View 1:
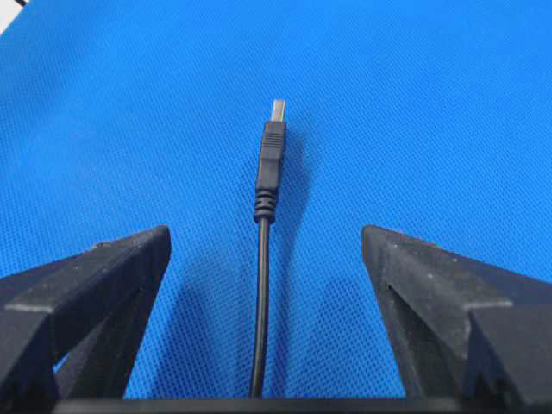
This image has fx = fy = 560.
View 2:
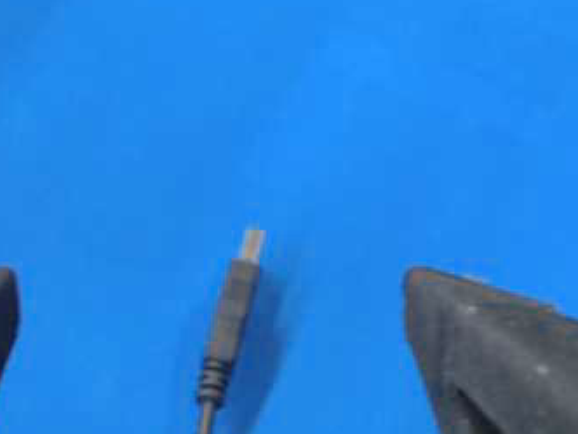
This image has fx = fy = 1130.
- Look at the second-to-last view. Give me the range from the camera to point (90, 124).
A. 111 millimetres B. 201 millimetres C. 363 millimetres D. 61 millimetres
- B
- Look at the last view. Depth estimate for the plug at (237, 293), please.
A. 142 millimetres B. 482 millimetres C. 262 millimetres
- C
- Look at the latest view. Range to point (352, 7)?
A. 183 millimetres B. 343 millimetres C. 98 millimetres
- B
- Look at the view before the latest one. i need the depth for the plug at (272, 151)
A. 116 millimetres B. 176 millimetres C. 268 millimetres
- B
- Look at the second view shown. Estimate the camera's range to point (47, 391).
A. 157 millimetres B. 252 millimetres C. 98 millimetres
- B
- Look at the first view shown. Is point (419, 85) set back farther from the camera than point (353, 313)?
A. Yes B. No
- A
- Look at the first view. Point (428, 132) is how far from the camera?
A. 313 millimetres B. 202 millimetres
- B
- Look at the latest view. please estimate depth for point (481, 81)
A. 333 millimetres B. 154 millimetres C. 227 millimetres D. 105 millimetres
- A
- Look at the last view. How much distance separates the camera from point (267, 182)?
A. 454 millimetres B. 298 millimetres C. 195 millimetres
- B
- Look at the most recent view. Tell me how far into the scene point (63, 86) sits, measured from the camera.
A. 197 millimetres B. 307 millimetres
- B
